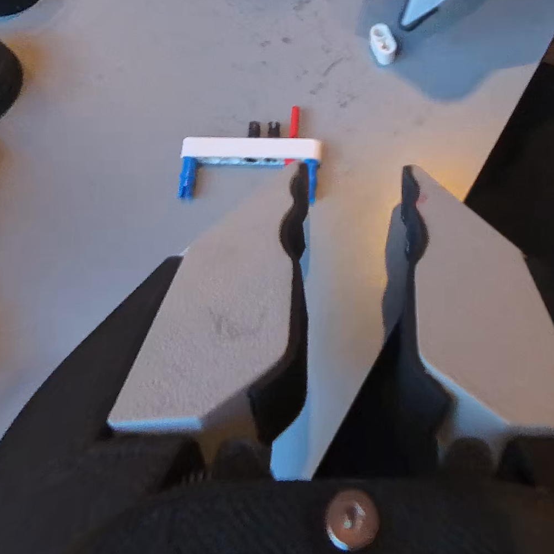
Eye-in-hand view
What's the distance from my viewpoint to the spot at pixel (141,360)? (Unit: meters)
0.080 m

What's the length of the vector from the spot at pixel (483,27) to the spot at pixel (185,389)? (Unit: meters)
0.186 m

need distance the spot at pixel (277,72) to the spot at pixel (141,360)
(Unit: meters)
0.147 m

What is the depth value of the spot at pixel (35,157)? (Unit: meters)
0.199 m

Where along the depth axis is the spot at pixel (551,330), counting from the camera? (Unit: meters)
0.072 m

Estimate depth: the spot at pixel (483,27). (Unit: meters)
0.166 m

